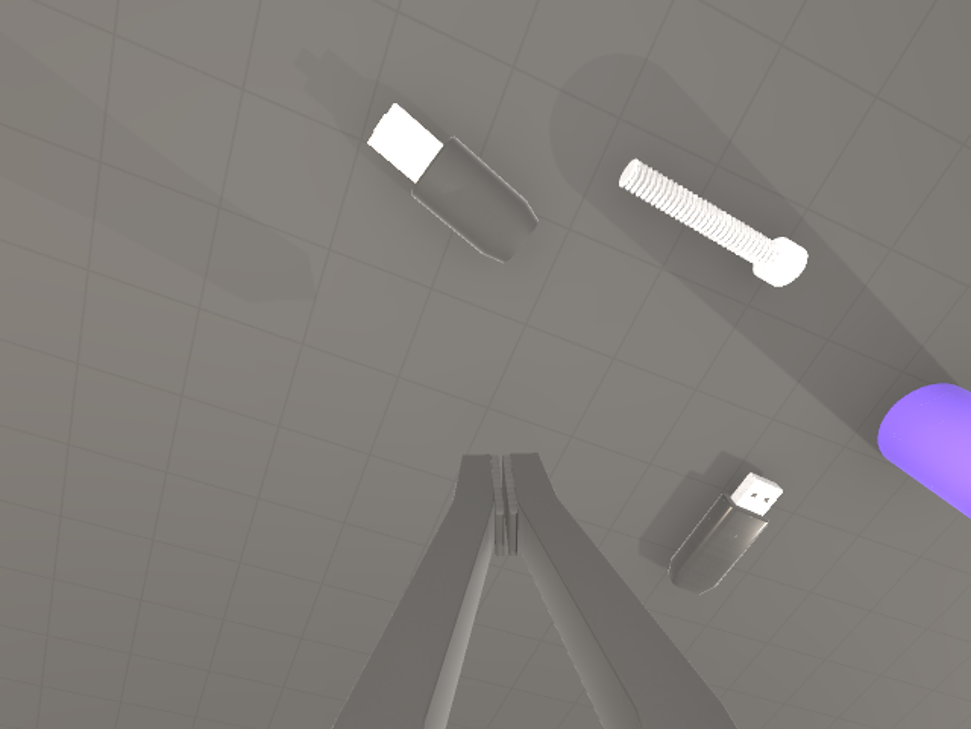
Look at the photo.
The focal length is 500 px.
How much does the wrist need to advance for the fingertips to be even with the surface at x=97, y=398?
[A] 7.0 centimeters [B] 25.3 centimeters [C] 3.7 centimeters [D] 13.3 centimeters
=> [C]
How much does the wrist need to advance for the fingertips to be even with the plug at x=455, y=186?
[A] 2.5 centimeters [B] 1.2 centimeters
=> [A]
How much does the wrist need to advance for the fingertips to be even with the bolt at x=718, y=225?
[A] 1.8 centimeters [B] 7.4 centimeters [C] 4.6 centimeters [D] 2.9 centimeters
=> [D]
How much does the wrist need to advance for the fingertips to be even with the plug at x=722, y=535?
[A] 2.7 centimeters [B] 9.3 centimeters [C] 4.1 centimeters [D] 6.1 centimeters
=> [A]
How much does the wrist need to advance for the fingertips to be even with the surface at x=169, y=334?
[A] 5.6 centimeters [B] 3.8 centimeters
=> [B]
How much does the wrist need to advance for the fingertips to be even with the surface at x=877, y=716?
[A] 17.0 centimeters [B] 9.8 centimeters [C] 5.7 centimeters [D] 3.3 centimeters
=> [D]
